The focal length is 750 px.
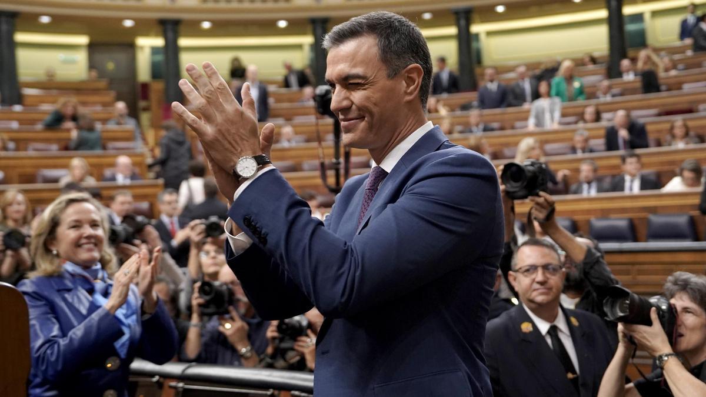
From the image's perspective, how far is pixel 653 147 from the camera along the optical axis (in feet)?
25.0

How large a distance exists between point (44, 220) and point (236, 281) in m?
1.07

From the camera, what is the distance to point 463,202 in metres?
1.09

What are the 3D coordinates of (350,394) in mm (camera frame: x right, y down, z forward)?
(-3, 290, 1110)

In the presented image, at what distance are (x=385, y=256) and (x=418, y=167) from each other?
0.19 m

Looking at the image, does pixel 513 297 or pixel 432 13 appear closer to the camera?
pixel 513 297

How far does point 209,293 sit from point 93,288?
653 mm

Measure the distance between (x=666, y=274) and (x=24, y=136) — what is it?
7111 mm

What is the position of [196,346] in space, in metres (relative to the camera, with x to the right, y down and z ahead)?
(-0.64, 0.60, 3.06)

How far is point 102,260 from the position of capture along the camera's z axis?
2459 mm

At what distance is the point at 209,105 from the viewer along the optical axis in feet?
3.52

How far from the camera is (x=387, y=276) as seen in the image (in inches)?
40.6

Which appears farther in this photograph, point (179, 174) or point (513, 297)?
point (179, 174)

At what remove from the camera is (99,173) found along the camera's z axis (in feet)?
26.8

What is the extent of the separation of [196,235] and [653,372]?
210 cm

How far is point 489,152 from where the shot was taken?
8.13 meters

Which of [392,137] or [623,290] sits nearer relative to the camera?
[392,137]

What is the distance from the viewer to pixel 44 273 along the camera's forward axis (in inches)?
86.2

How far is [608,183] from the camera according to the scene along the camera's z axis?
22.2 ft

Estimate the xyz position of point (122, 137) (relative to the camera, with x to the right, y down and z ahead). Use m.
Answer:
(-2.84, -0.75, 9.24)

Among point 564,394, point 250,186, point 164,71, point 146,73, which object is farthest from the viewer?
point 146,73

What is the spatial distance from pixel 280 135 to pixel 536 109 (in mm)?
3214

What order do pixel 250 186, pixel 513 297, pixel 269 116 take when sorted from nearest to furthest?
pixel 250 186
pixel 513 297
pixel 269 116
